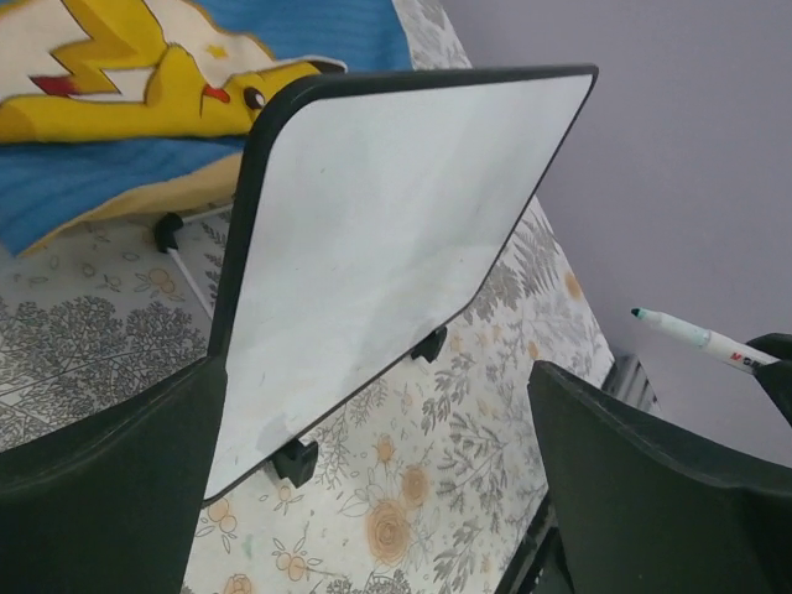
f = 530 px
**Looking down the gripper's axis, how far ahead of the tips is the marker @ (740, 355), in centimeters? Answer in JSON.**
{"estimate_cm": 3.8}

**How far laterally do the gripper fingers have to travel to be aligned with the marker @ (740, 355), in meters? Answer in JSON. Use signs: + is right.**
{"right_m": 0.143}

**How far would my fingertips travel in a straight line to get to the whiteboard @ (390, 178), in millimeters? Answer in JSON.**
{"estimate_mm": 90}

